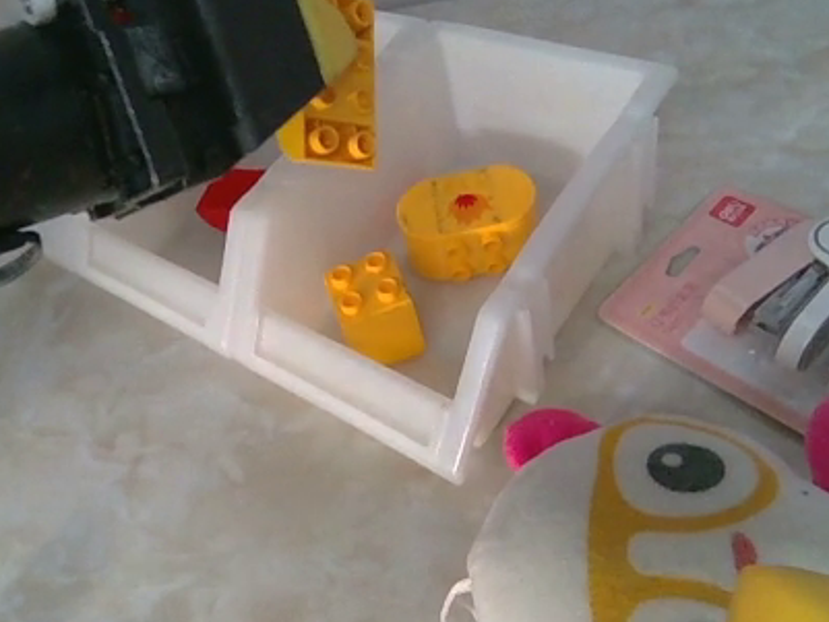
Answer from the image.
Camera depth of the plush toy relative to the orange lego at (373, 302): closer.
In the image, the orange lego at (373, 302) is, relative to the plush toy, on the left.
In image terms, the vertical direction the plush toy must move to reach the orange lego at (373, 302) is up.
